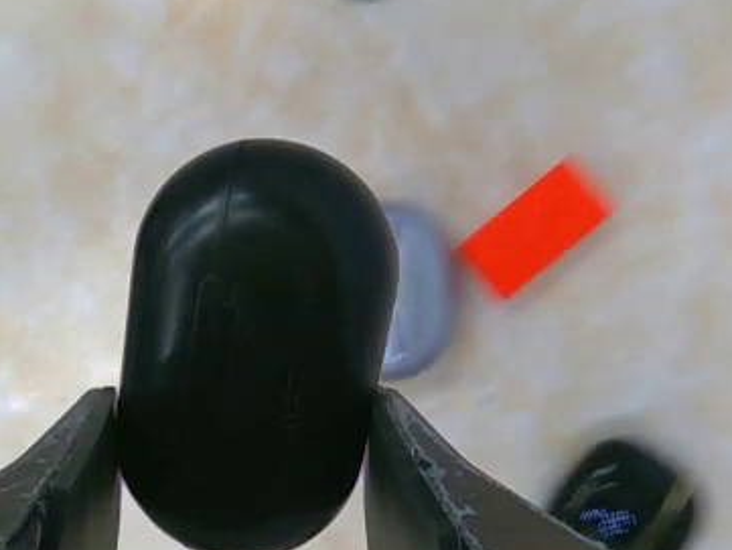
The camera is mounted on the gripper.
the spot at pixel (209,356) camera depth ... 12.4cm
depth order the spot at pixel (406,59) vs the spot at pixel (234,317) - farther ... the spot at pixel (406,59)
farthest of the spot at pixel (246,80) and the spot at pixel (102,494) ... the spot at pixel (246,80)
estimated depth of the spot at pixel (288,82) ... 33.5cm
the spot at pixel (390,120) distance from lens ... 33.3cm
